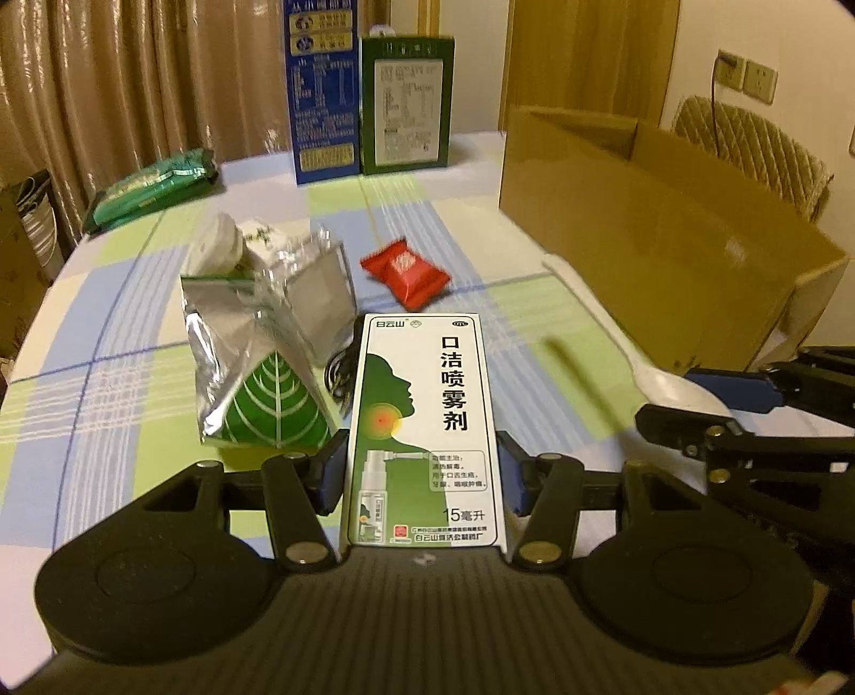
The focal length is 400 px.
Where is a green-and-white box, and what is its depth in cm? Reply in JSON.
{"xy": [422, 484], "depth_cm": 12.1}
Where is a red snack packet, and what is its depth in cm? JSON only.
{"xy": [414, 280], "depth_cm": 31.0}
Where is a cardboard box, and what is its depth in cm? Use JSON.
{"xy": [710, 271], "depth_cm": 20.0}
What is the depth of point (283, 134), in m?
1.210
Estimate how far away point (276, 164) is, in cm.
54.5
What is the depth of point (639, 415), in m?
0.145
